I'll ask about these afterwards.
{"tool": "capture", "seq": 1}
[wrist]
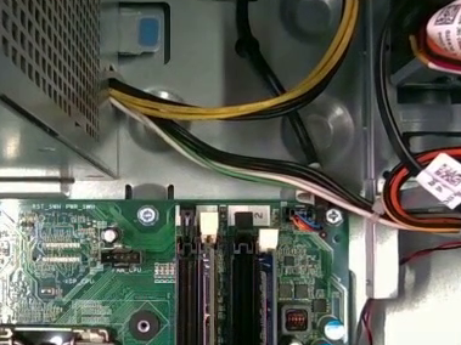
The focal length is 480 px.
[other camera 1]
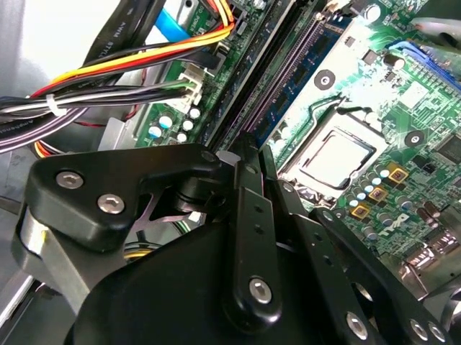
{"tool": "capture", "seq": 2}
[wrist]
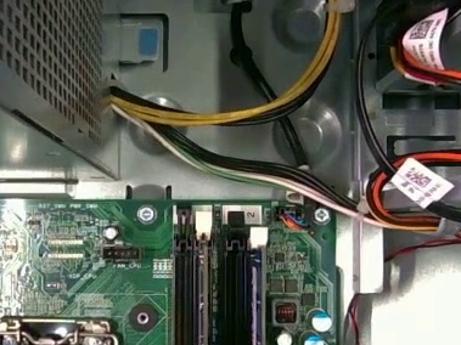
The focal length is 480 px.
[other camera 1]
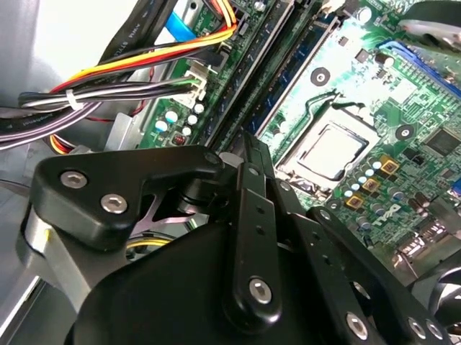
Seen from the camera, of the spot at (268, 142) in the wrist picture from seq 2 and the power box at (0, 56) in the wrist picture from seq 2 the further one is the spot at (268, 142) in the wrist picture from seq 2.
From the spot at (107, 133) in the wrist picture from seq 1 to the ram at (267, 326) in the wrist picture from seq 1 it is 3.6 in.
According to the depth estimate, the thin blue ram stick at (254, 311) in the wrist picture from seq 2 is 7.2 in from the camera.
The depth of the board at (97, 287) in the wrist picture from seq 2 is 7.6 in.
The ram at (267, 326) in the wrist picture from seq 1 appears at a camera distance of 6.8 in.
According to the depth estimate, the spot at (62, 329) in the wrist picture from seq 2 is 7.4 in from the camera.
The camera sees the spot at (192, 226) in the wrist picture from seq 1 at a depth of 6.9 in.
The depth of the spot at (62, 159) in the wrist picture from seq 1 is 5.5 in.
